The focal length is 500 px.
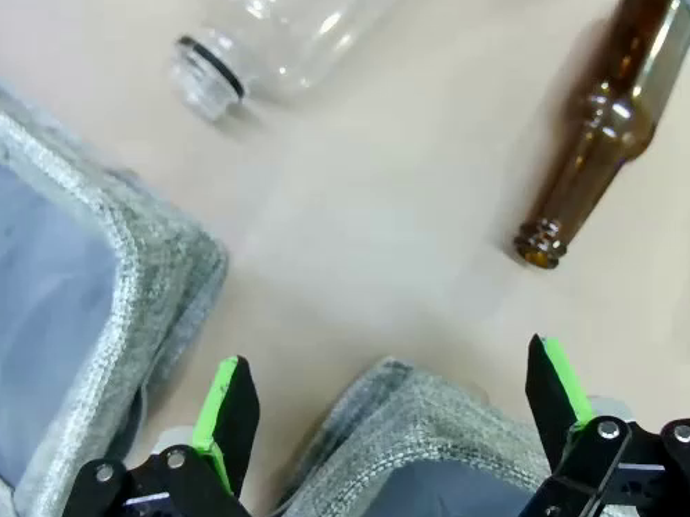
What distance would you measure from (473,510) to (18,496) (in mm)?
253

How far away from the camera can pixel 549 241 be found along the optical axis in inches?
8.98

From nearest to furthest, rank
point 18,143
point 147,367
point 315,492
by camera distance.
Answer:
point 18,143, point 315,492, point 147,367

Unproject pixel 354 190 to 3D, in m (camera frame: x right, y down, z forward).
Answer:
(0.004, -0.034, 0.254)

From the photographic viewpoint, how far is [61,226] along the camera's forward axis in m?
0.235

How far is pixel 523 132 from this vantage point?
26.2 cm

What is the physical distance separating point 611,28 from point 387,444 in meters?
0.257

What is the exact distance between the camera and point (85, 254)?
0.235 meters

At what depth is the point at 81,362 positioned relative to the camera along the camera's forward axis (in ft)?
0.759

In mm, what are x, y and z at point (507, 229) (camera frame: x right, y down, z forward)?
(86, -15, 258)

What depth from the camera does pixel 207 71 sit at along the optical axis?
0.214 m

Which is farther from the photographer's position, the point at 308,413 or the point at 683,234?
the point at 683,234

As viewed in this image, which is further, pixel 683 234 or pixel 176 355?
pixel 683 234

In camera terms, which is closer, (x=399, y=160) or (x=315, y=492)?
(x=315, y=492)

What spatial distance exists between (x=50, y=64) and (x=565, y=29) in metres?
0.312

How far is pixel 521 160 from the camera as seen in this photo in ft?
0.857

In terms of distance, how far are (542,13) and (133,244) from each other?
10.52 inches

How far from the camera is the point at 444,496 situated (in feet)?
0.798

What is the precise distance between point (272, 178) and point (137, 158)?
0.241 feet

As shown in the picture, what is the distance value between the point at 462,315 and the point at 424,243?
0.042 m

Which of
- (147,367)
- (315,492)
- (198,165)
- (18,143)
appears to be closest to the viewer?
(18,143)

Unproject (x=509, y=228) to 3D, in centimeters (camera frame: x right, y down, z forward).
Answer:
(8.7, -1.6, 25.8)

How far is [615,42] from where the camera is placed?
0.235 metres
